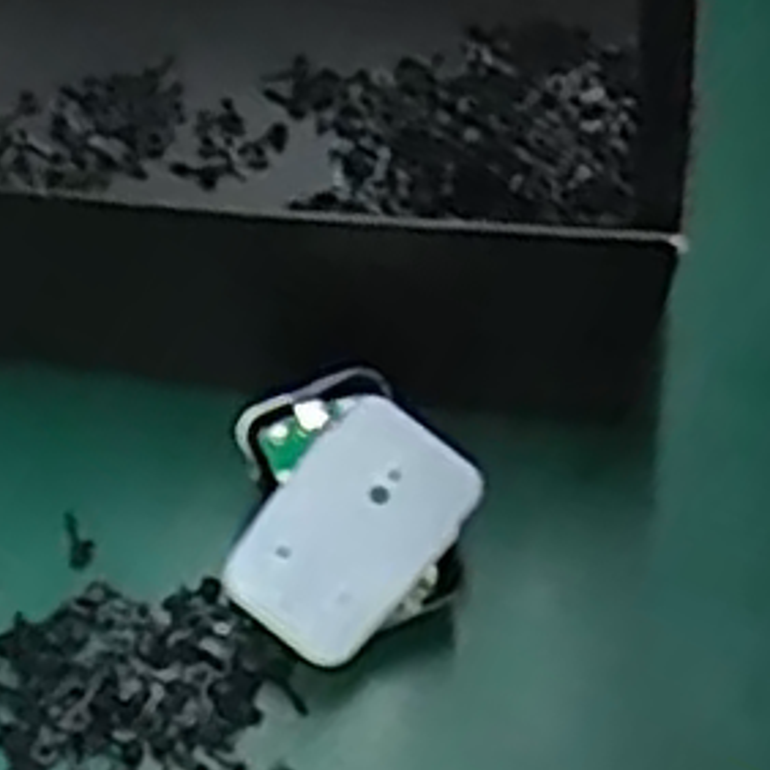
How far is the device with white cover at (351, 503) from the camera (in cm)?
45.3
